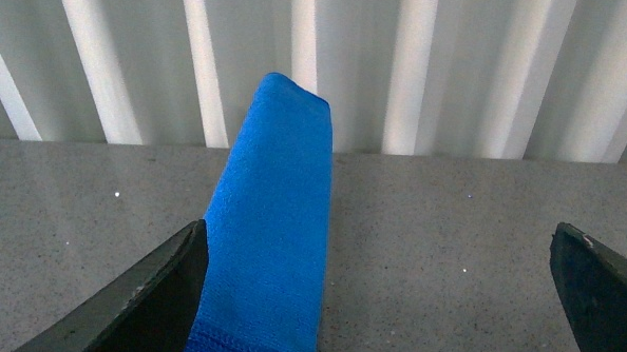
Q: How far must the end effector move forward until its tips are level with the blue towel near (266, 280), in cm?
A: about 11.2 centimetres
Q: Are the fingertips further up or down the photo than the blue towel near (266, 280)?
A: up
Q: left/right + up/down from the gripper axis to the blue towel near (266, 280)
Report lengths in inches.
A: left 2.1 inches; down 5.3 inches
